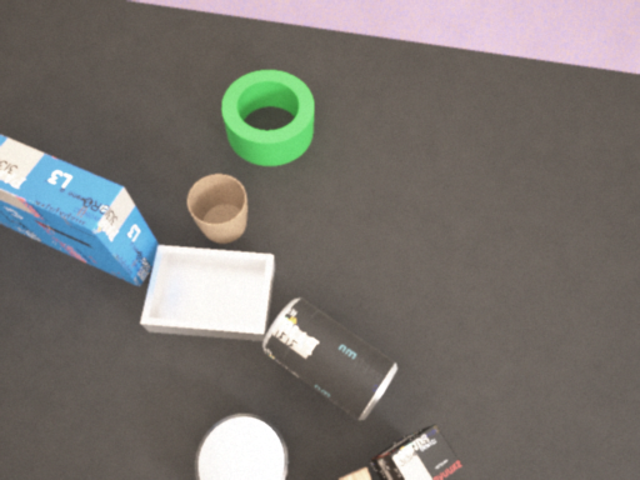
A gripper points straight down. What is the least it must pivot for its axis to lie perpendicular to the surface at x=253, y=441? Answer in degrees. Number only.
0

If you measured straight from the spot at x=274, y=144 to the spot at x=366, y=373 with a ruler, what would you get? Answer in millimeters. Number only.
286

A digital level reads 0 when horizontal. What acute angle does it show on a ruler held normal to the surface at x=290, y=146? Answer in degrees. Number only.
0

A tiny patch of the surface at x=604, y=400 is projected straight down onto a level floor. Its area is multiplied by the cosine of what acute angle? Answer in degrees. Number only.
0

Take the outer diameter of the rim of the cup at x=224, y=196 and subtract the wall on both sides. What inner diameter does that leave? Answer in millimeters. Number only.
61

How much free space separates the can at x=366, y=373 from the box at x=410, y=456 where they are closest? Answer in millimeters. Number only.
33

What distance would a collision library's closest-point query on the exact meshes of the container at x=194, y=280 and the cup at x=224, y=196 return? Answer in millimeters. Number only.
19

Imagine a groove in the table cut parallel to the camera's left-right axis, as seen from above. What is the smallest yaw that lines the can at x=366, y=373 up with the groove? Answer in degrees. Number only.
35

